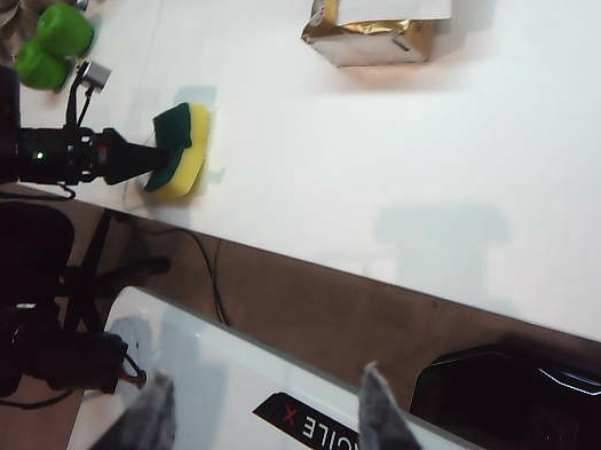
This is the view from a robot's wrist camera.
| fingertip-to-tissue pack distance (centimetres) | 33.5 |
